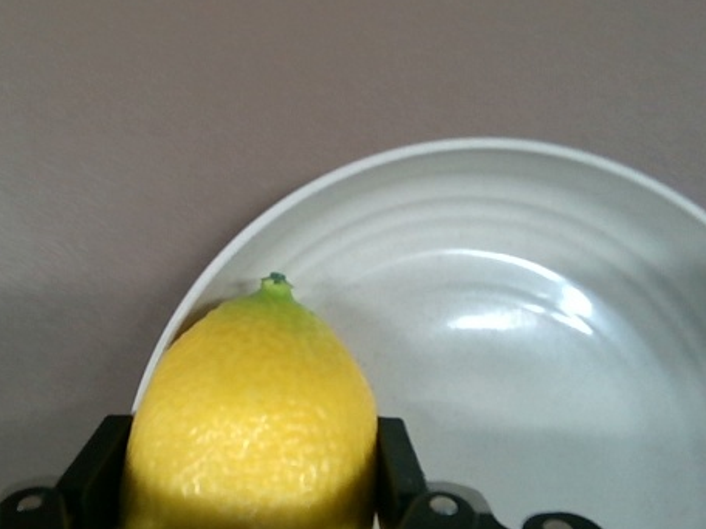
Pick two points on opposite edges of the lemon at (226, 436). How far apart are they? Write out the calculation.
True size ≈ 5.5 cm
Edge pixels: (130, 436), (375, 436)
Size in the image = 375 - 130 = 245 px
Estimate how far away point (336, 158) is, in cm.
18.7
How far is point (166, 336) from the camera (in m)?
0.165
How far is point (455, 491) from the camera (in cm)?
17.2
